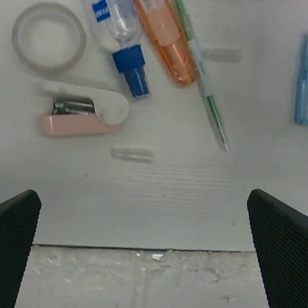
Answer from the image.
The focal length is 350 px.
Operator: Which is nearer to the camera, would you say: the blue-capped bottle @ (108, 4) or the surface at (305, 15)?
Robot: blue-capped bottle @ (108, 4)
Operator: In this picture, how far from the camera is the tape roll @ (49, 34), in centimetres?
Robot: 26
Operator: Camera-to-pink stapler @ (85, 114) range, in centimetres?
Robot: 26
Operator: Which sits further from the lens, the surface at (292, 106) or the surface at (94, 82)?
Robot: surface at (292, 106)
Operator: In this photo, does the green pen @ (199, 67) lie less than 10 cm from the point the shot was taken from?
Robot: no
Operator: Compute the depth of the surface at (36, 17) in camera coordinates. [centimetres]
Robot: 25
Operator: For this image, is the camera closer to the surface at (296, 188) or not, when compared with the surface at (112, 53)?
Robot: no
